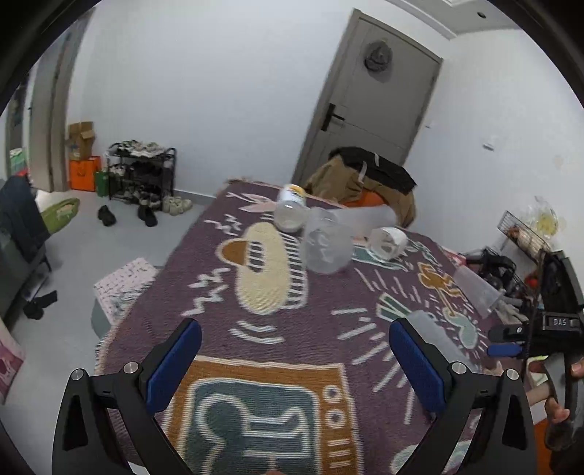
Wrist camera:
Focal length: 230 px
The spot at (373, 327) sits 30.2 cm from the camera.
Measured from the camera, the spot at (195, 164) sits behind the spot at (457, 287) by 116.3 cm.
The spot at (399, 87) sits 130.0 cm from the camera.
